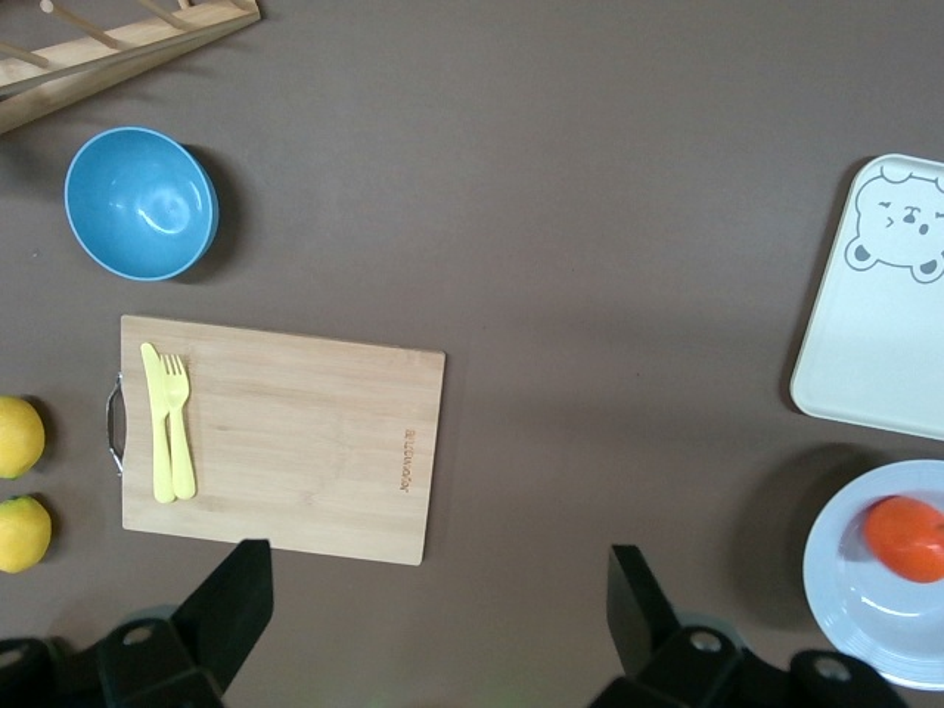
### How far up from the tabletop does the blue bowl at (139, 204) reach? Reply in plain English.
I'd say 0.05m.

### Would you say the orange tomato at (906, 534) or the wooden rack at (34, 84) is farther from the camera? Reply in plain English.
The orange tomato.

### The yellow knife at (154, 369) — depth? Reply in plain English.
The depth is 0.58m.

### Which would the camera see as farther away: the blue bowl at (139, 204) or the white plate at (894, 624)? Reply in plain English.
Looks like the white plate.

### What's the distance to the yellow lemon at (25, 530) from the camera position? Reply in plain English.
The camera is 0.59m from the yellow lemon at (25, 530).

